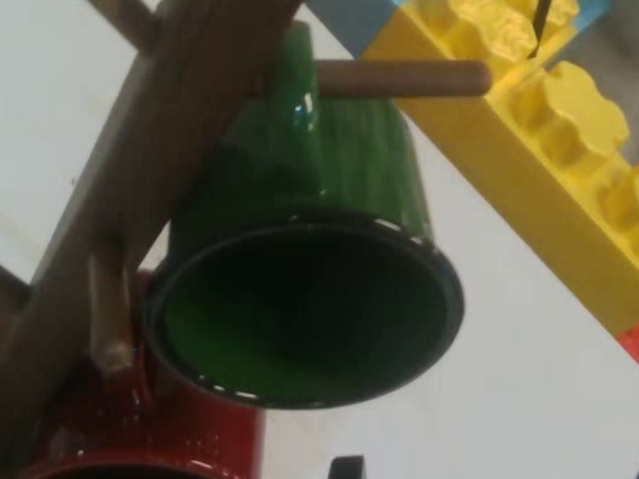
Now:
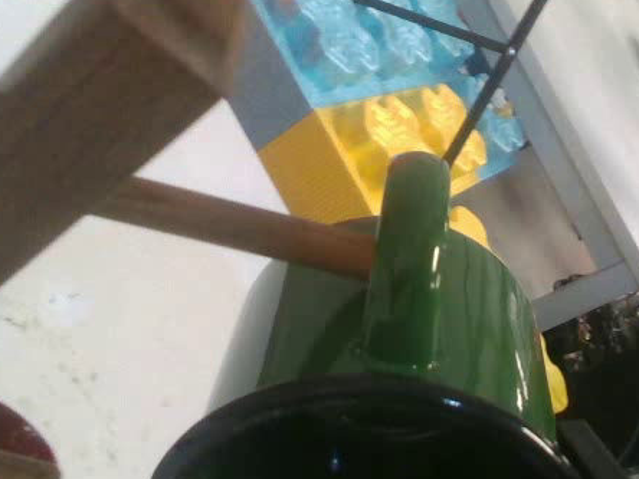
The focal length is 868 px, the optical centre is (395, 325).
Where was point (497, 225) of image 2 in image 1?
[608, 73]
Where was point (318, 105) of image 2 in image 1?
[401, 0]
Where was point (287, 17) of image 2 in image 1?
out of view
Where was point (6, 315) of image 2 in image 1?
hidden
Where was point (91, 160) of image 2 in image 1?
[239, 52]
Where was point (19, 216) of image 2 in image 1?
[199, 112]
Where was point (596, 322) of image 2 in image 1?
out of view
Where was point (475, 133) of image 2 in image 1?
out of view
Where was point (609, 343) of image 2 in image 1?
out of view
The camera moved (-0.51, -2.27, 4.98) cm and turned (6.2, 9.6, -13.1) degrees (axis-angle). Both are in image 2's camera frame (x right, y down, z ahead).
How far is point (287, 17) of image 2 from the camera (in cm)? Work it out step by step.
Match in image 1: out of view, so can't triangulate
Depth ≈ 94.7 cm
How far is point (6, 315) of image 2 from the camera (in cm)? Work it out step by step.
Match in image 1: hidden, so can't triangulate
Depth ≈ 43.9 cm
